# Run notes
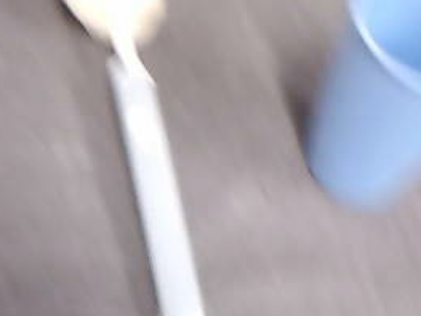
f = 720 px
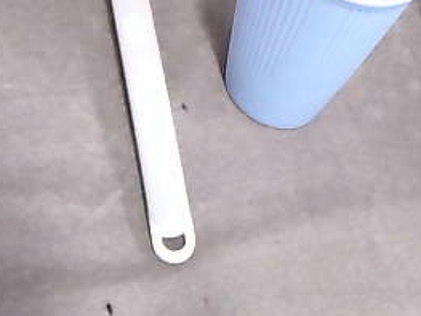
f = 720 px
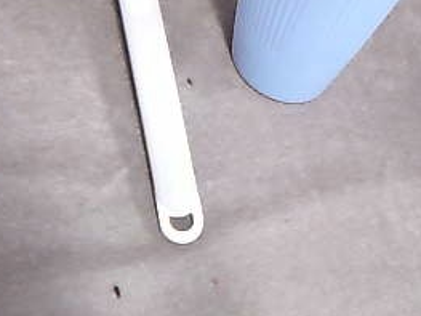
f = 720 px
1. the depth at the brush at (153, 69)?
354 millimeters.
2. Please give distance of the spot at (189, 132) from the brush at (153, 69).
My estimate is 34 millimeters.
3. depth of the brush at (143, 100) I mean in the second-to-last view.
Somewhere near 363 millimeters.
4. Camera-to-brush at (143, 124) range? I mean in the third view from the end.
Approximately 378 millimeters.
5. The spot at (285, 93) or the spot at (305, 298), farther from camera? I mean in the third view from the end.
The spot at (285, 93).
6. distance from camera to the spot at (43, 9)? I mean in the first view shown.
Its depth is about 434 millimeters.
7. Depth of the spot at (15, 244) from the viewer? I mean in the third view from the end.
It's 341 millimeters away.
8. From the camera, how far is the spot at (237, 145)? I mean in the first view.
404 millimeters or so.
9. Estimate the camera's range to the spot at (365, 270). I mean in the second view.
Approximately 358 millimeters.
